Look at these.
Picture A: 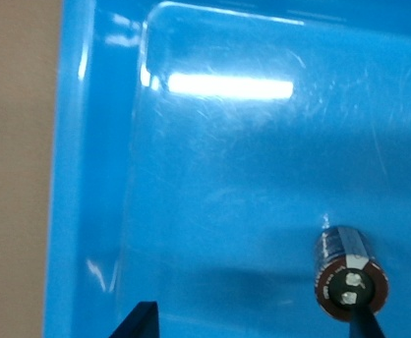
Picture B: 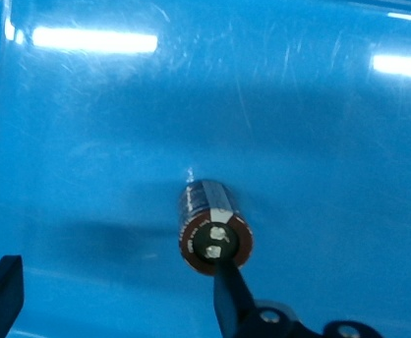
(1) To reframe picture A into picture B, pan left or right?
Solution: right
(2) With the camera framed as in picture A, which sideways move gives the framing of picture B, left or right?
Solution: right
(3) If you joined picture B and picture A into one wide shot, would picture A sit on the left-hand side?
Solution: yes
